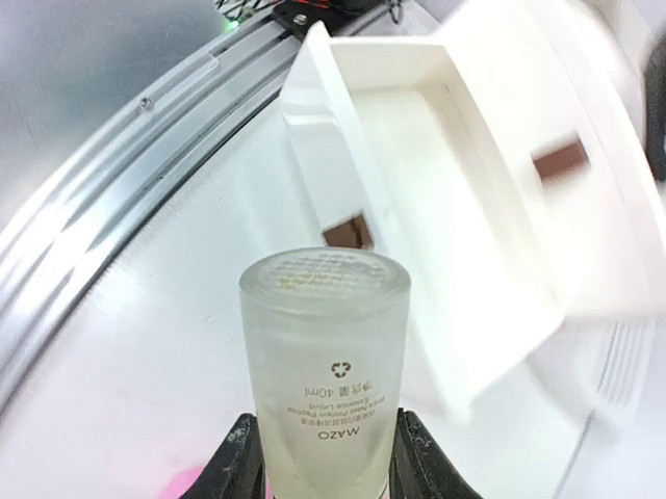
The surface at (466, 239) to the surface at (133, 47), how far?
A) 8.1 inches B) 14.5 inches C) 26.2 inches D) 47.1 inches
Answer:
B)
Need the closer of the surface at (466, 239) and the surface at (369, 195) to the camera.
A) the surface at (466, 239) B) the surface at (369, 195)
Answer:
B)
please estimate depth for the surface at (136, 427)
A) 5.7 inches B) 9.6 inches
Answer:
B)
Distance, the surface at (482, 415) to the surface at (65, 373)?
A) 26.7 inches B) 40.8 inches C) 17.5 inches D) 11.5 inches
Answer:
C)
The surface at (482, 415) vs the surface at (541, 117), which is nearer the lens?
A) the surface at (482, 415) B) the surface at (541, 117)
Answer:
B)
